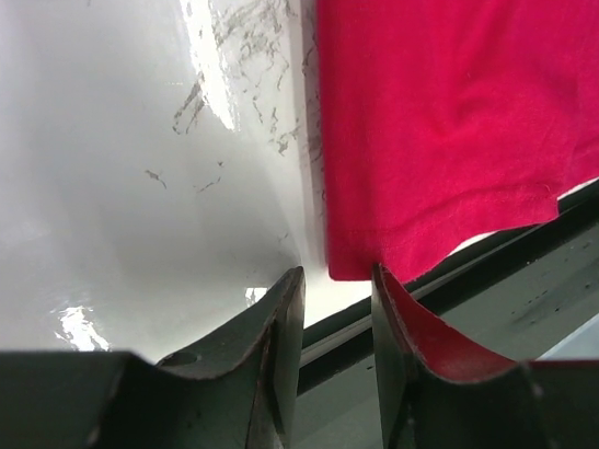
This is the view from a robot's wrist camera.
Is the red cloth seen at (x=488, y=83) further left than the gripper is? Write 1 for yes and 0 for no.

0

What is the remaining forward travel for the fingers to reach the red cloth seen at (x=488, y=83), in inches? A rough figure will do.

2 in more.

